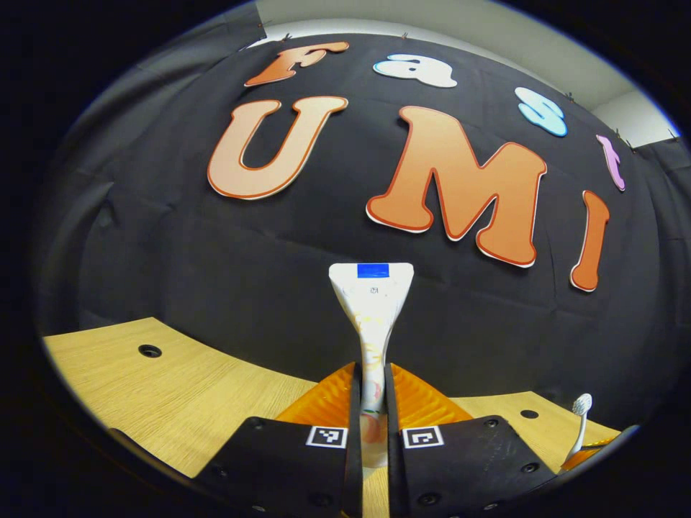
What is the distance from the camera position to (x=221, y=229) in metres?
0.45

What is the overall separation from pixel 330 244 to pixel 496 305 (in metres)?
0.38

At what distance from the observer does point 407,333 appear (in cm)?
42.0

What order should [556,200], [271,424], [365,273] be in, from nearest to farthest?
1. [271,424]
2. [365,273]
3. [556,200]

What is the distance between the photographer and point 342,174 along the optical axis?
41.8 cm

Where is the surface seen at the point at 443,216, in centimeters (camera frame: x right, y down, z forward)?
(18.3, -9.2, 40.0)

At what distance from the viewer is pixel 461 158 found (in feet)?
1.29

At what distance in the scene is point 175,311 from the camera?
0.47m

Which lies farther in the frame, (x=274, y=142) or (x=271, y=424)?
(x=274, y=142)

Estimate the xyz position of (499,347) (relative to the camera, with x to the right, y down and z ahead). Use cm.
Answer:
(34.5, 22.9, 40.2)

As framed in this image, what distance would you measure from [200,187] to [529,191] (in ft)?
2.55

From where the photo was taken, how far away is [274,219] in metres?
0.43

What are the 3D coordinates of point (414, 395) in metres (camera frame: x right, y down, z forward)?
(0.032, 0.075, 0.089)

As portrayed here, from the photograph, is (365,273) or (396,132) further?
(396,132)

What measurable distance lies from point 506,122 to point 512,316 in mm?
564

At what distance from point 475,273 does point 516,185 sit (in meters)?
0.26

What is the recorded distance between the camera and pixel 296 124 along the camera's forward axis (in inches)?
16.82

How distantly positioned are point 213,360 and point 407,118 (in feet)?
2.49

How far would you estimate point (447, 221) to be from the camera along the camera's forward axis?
40.0 centimetres

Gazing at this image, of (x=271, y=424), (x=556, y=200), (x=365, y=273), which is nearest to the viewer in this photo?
(x=271, y=424)

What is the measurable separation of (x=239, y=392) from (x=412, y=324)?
385 millimetres

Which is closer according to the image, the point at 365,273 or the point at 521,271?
the point at 365,273

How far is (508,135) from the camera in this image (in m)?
0.39
